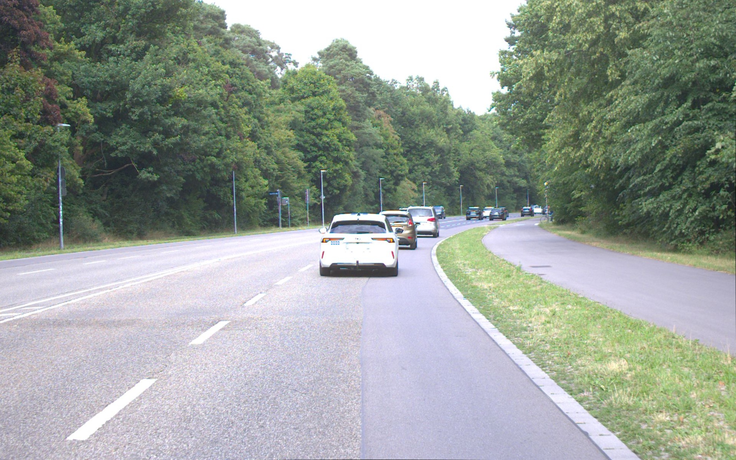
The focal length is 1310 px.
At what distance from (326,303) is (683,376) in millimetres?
10165

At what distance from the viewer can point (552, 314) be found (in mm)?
18133

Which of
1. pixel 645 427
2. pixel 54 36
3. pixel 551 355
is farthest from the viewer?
pixel 54 36

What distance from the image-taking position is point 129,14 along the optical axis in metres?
68.0

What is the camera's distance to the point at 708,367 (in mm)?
11904

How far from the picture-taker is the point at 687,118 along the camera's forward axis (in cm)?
3736

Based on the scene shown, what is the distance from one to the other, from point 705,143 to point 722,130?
0.65 metres

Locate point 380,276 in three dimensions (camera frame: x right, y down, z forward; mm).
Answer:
(332, 1123, 29088)

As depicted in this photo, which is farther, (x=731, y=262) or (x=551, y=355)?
(x=731, y=262)

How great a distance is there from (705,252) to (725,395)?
27179mm

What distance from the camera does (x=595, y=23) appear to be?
46.4 m

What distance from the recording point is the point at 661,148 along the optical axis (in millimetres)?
37857

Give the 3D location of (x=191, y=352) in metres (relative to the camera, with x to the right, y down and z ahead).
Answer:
(-1.81, 1.31, 13.59)

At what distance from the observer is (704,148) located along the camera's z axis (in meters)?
36.3

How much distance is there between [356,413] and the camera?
9.66 metres

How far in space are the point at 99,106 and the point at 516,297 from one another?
43730mm

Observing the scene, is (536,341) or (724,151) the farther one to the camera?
(724,151)

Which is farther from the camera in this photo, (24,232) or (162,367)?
(24,232)

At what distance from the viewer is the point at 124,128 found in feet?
227

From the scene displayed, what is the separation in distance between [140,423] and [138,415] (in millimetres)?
351

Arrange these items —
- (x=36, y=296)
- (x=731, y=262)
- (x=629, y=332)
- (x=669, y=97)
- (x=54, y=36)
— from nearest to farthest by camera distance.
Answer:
(x=629, y=332), (x=36, y=296), (x=731, y=262), (x=669, y=97), (x=54, y=36)

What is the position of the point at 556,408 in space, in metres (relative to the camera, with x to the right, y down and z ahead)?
(1.46, 1.40, 10.06)

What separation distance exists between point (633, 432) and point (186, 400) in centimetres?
350
